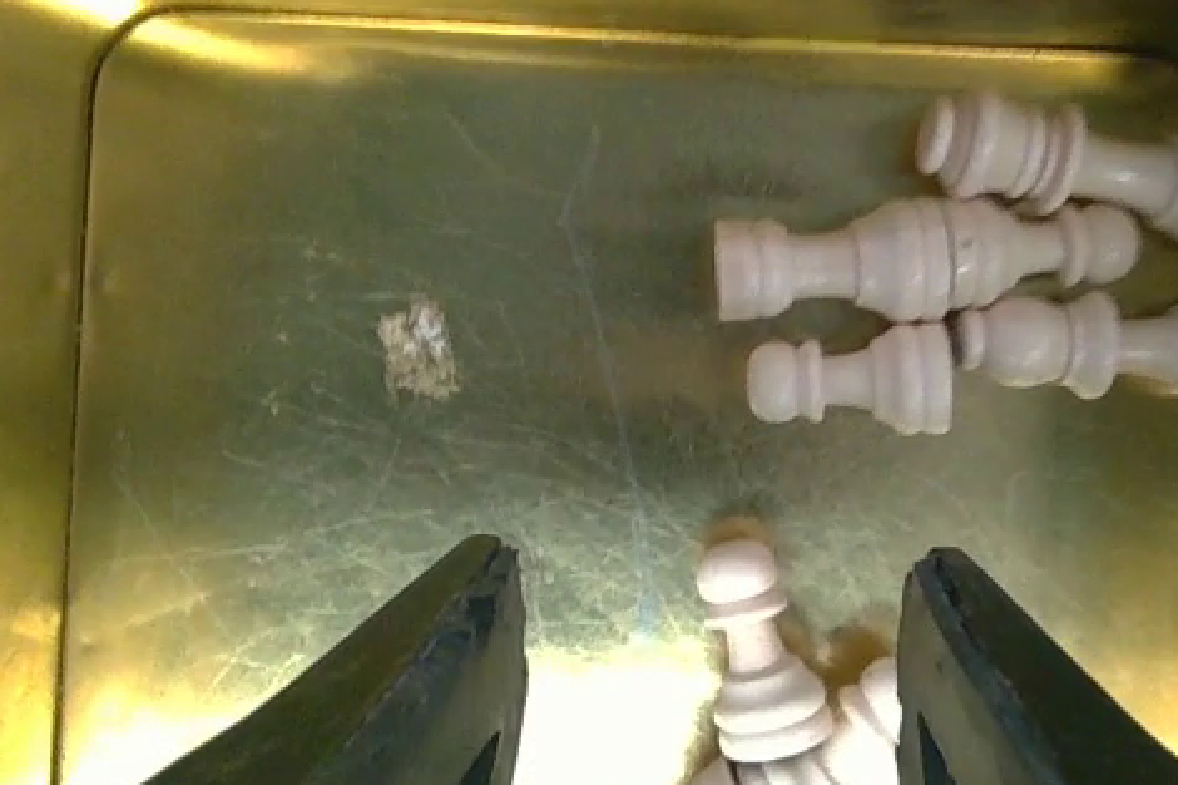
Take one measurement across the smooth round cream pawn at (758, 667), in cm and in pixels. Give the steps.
True size ~ 2.9 cm
Endpoints: (724, 542), (782, 755)
Apparent size = sqrt((782 - 724)**2 + (755 - 542)**2) = 221 px
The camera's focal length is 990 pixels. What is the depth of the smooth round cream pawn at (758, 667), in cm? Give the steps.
Distance = focal length * true size / apparent size = 990 * 2.9 / 221 = 13.0 cm
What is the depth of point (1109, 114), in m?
0.146
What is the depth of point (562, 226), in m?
0.144
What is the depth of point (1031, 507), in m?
0.145
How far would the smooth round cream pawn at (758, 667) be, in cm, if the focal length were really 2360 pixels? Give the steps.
Distance = focal length * true size / apparent size = 2360 * 2.9 / 221 = 31.0 cm
